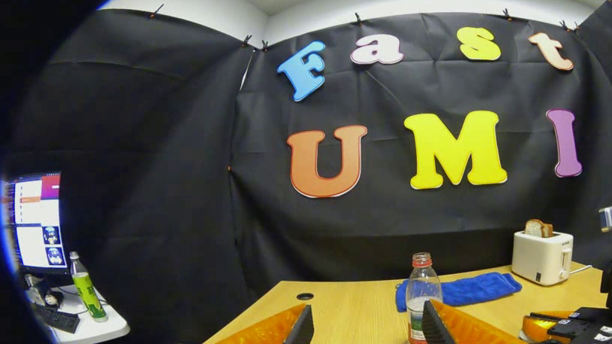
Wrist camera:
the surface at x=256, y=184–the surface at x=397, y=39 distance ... 89.1 cm
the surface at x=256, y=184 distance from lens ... 87.8 cm
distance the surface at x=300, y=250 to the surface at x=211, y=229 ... 33.4 cm
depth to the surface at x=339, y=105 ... 87.2 cm
